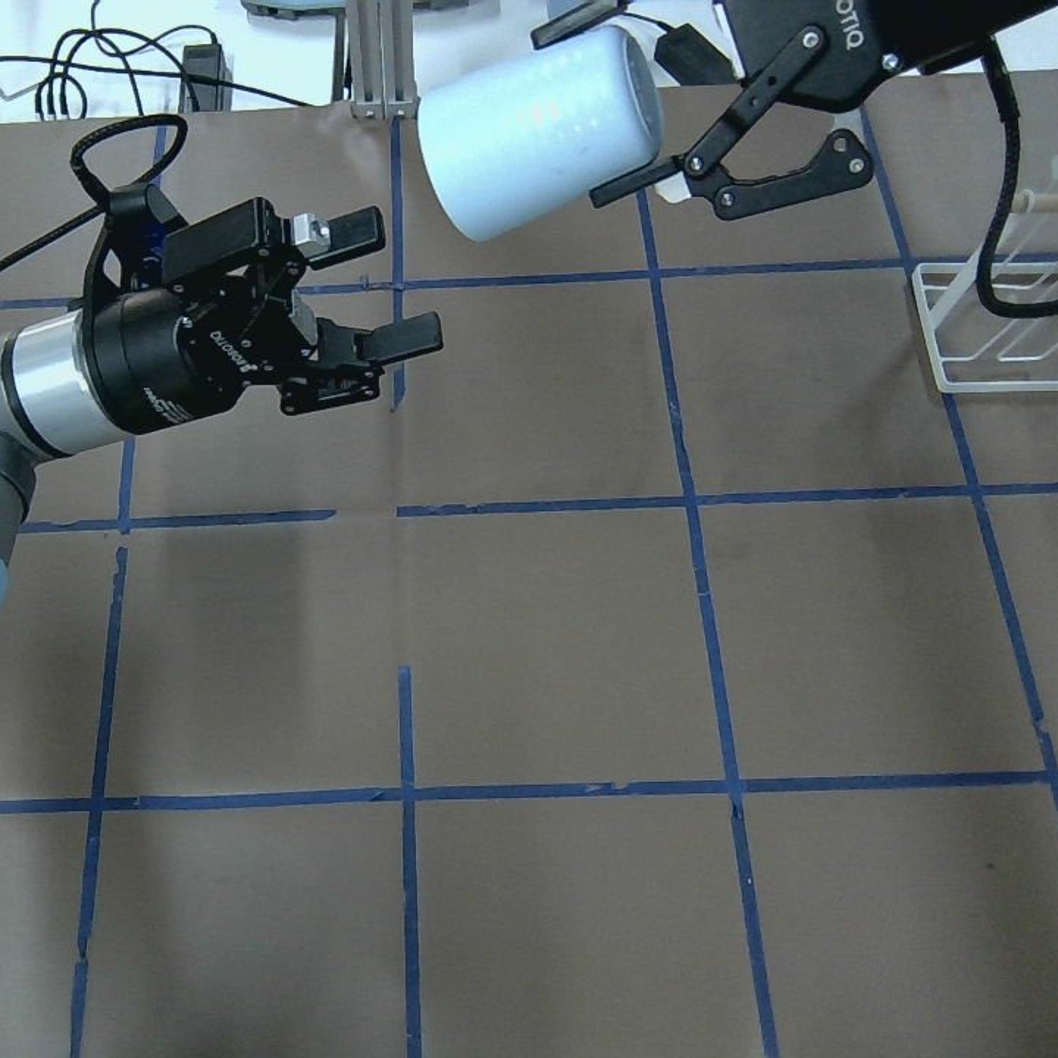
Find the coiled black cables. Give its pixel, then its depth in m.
(188, 56), 1.211 m
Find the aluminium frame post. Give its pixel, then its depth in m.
(381, 33), 0.972 m
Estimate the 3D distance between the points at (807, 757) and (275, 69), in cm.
95.4
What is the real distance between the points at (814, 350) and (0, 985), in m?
0.85
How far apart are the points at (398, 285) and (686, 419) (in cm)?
29.7
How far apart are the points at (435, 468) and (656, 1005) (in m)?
0.45
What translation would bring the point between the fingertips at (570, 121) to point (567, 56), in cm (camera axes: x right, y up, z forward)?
-0.7, 1.3, -3.1
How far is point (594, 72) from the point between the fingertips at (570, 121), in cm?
3.8
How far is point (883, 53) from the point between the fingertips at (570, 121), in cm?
12.0
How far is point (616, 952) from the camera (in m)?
0.73
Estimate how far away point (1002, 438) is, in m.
0.88
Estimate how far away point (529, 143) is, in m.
0.42
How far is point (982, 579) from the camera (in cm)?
83.2
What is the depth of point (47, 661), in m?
0.84
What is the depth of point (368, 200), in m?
1.03
